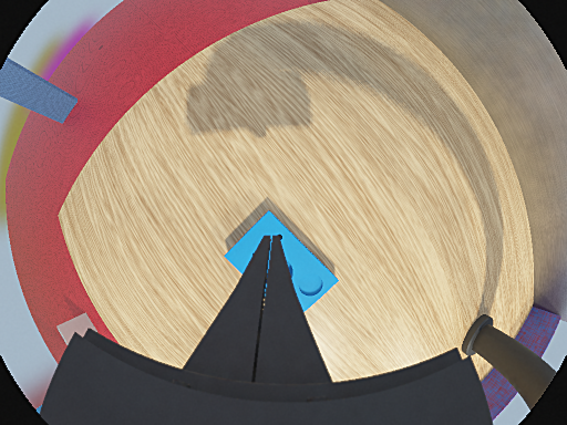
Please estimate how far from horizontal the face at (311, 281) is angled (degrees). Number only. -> 1
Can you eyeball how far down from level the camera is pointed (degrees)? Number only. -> 89
